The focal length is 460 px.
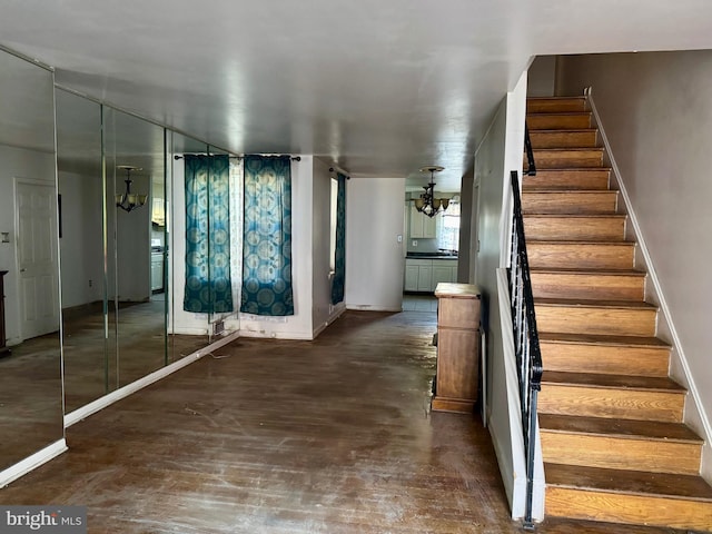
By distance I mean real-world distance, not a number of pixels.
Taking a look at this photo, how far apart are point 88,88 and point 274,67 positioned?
1.45m

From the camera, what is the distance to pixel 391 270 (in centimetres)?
802

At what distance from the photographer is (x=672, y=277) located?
2.85 meters

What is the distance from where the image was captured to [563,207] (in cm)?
391

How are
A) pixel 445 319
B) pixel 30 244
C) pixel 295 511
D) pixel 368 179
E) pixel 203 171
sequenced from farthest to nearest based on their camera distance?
pixel 368 179 → pixel 203 171 → pixel 445 319 → pixel 30 244 → pixel 295 511

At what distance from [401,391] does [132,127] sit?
3.25 metres

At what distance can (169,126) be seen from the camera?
425 centimetres

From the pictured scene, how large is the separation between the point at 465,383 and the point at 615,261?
1456 millimetres

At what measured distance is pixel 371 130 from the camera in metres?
4.30

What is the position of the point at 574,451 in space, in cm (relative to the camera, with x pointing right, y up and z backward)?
(118, -99, -249)

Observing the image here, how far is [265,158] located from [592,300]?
400cm

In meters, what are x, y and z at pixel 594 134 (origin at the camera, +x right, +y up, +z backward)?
(2.29, 1.28, -4.43)

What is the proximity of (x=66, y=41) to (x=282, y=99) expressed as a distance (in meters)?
1.35

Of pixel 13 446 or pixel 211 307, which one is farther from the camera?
pixel 211 307

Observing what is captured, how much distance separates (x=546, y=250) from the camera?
3.53 m

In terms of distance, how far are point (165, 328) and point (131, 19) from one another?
3247 millimetres

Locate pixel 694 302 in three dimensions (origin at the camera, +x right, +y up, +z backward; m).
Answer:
(1.87, -0.19, -2.54)

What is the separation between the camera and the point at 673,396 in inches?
102

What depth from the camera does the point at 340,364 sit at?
487 centimetres

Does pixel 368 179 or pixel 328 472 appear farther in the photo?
pixel 368 179

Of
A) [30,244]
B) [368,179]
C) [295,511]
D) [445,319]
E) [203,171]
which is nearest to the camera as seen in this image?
[295,511]

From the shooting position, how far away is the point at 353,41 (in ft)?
7.50

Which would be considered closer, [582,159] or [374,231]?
[582,159]
